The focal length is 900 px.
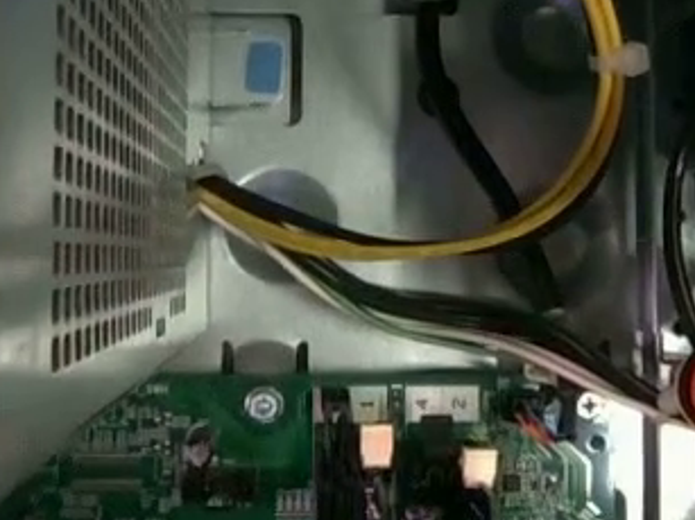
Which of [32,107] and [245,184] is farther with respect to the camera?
[245,184]

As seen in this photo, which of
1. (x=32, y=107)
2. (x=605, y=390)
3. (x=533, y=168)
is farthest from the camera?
(x=533, y=168)

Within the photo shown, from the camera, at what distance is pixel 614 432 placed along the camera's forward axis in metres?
0.208

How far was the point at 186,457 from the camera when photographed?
7.84 inches

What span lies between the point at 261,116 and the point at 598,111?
9.1cm

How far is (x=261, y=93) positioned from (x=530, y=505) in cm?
11.2

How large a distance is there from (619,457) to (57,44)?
0.573 ft

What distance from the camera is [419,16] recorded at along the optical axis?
21.2 centimetres

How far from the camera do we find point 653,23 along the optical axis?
0.694ft

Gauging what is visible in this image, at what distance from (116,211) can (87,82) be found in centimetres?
2.1

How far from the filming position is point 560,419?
0.200 m

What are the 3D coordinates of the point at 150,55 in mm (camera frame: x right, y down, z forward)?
(-28, -30, 128)

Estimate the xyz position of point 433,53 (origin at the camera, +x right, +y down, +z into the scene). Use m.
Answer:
(0.020, -0.049, 0.211)

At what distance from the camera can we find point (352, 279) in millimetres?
193

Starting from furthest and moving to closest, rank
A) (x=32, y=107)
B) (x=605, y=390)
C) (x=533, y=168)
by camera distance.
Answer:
(x=533, y=168) → (x=605, y=390) → (x=32, y=107)

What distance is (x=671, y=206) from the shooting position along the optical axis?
5.91 inches

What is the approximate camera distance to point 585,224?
0.214 m

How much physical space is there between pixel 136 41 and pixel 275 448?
110 millimetres

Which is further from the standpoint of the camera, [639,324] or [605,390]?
[639,324]

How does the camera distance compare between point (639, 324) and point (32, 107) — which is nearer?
point (32, 107)

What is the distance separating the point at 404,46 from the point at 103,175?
0.128 metres

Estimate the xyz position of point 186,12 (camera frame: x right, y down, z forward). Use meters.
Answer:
(-0.030, -0.046, 0.165)

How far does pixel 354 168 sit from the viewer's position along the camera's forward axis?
0.695 ft
